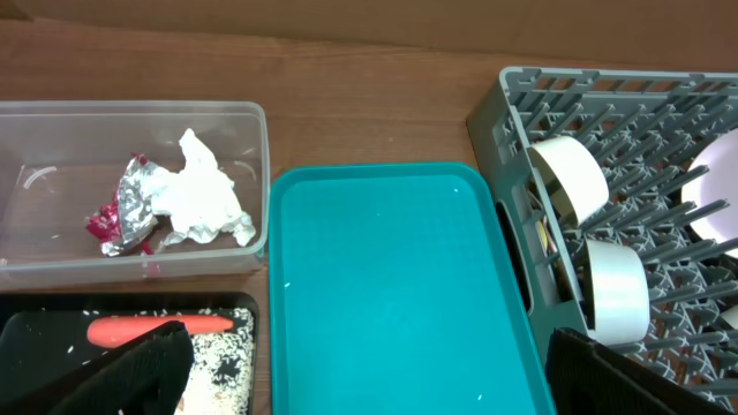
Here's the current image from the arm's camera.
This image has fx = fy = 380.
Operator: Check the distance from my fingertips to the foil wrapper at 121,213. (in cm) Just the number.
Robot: 42.6
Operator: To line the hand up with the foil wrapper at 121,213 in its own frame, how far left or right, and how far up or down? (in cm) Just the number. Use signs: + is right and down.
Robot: [-27.9, 11.6]
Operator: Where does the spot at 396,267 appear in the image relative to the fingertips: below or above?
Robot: above
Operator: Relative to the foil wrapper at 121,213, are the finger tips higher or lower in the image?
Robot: lower
